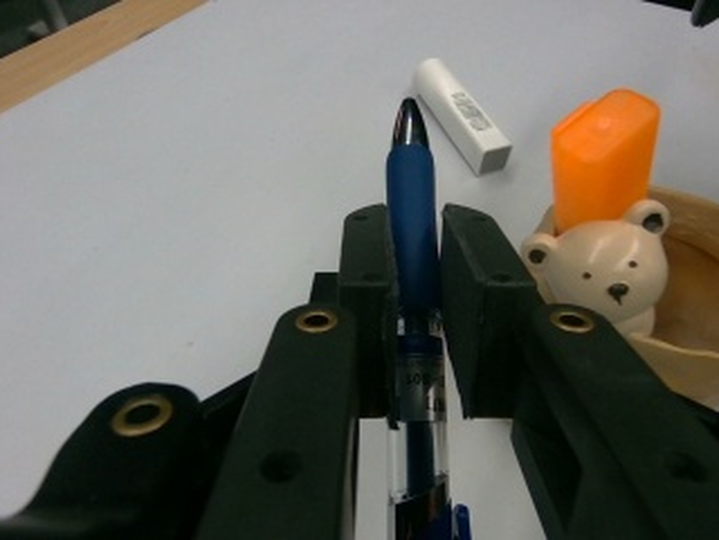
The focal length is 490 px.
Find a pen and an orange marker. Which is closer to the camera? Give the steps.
Pen: pixel (421, 511), depth ~ 8.1 cm
Orange marker: pixel (605, 136), depth ~ 11.6 cm
Comparison: 8.1 < 11.6
Closer to the camera: pen
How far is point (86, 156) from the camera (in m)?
0.281
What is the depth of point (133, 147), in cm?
28.7
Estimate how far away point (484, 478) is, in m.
0.179
